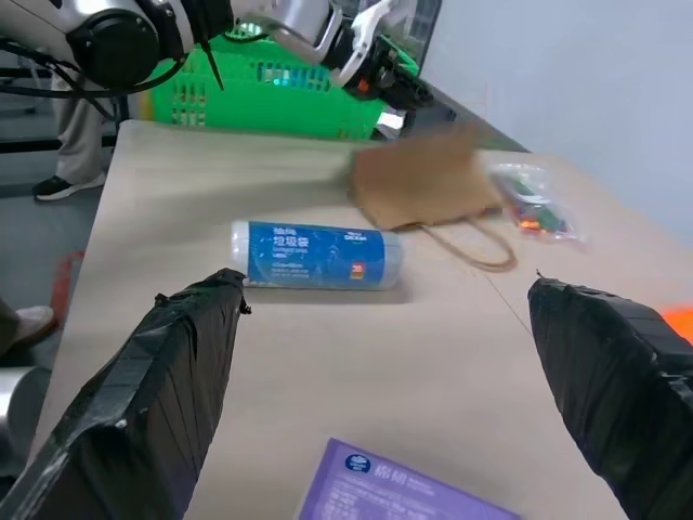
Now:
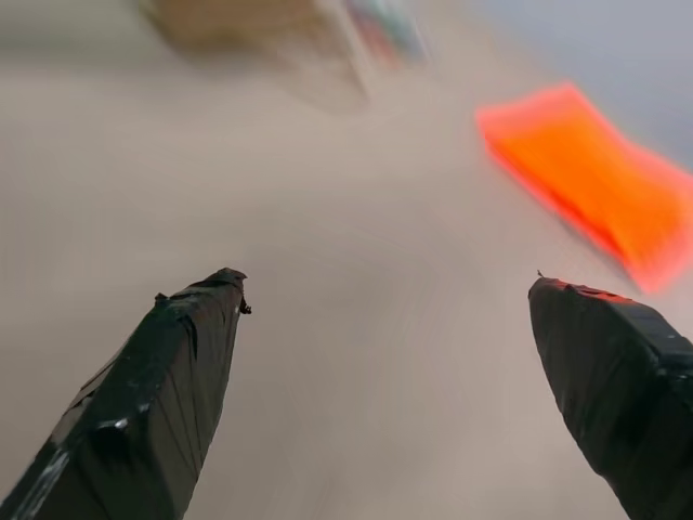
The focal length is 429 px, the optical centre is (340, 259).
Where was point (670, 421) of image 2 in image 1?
on the gripper
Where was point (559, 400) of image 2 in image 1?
on the gripper
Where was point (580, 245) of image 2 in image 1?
out of view
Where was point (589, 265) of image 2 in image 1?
out of view
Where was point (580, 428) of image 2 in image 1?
on the gripper
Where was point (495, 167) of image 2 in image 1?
hidden
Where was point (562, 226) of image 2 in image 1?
out of view
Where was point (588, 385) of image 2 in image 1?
on the gripper
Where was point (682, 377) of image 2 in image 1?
on the gripper
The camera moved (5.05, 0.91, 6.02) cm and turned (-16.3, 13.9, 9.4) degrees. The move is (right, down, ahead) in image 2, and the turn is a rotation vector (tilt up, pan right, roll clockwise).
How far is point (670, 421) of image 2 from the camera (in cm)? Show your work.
Same point in image 1: it moves with the camera, so can't triangulate
Depth by eye ≈ 5.9 cm
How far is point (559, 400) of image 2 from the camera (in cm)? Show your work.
Same point in image 1: it moves with the camera, so can't triangulate
Depth by eye ≈ 8.8 cm
